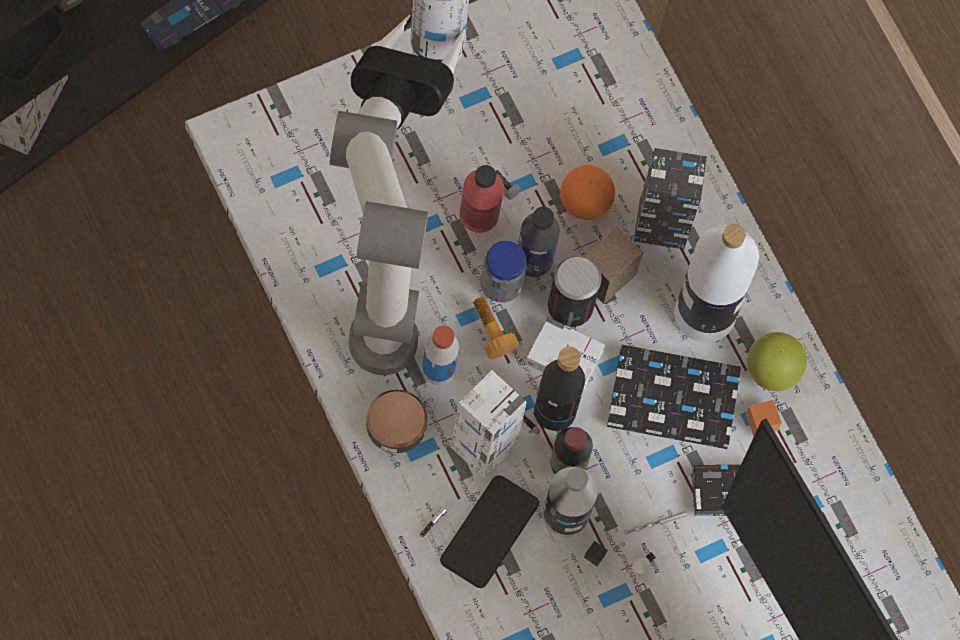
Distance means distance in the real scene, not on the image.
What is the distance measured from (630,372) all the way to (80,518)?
120.5 centimetres

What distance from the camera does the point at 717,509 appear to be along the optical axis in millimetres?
4434

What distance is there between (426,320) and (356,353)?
12.3 cm

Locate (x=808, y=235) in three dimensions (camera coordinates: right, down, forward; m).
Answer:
(0.507, -0.130, 4.918)

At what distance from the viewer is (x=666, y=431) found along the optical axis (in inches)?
176.13

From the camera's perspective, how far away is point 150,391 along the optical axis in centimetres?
537.2

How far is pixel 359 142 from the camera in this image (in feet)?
13.89

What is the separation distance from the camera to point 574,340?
14.777 ft

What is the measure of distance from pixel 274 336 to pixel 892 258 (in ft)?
4.12

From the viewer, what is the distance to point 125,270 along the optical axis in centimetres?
544.3

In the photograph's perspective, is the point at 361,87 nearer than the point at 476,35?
Yes

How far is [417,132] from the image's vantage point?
4.63 meters

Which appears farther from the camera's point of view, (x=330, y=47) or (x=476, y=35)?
(x=330, y=47)

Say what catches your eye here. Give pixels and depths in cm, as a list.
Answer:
- cube [762,413]: 447.7 cm

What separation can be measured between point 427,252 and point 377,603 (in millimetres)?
907

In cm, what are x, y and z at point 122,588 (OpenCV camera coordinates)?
(-58.9, 44.3, 525.2)

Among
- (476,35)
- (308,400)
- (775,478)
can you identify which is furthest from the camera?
(308,400)

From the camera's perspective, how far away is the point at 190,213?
5.49 m
